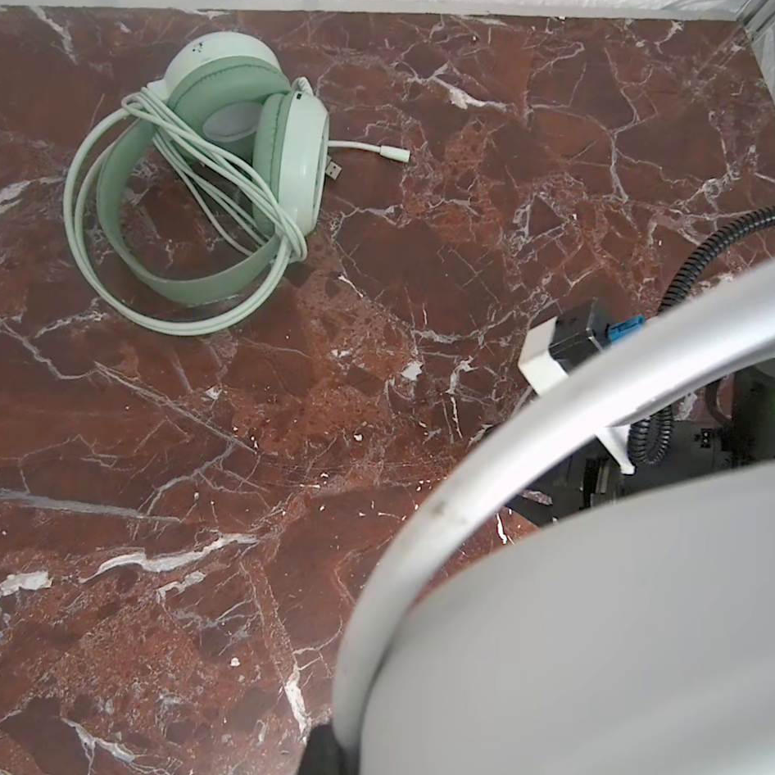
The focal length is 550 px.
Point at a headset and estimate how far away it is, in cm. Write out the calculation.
Pixel: (224, 114)
Edges: (97, 294), (310, 85)
Span in pixels = √((310 - 97)² + (294 - 85)²) = 298 px
Real span ≈ 22.7 cm
Depth = focal length × real span / span in pixels = 550 × 22.7 / 298 = 41.9 cm
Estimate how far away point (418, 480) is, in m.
0.470
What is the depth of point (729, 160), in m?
0.646
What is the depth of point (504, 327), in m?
0.524
